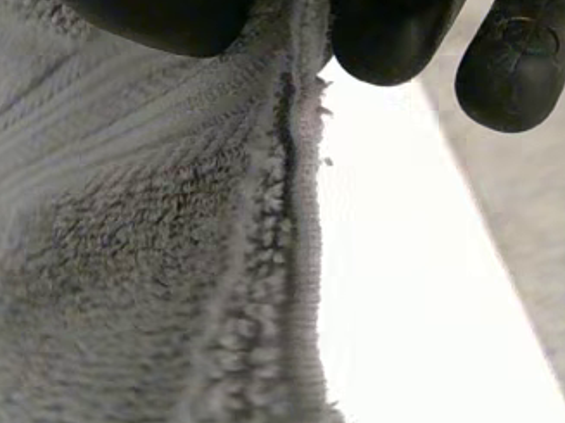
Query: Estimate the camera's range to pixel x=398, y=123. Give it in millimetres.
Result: Looking through the camera, pixel x=398, y=123 is about 666 mm away.
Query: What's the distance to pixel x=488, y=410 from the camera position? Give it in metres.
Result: Pixel x=488, y=410 is at a depth of 0.625 m.
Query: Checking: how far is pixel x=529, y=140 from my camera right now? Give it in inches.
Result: Seen from the camera, pixel x=529, y=140 lies at a depth of 26.2 in.
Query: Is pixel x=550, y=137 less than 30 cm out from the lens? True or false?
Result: False
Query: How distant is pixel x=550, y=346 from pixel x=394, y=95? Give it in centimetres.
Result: Between pixel x=394, y=95 and pixel x=550, y=346, the distance is 30.3 cm.
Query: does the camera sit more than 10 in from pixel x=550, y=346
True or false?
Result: True
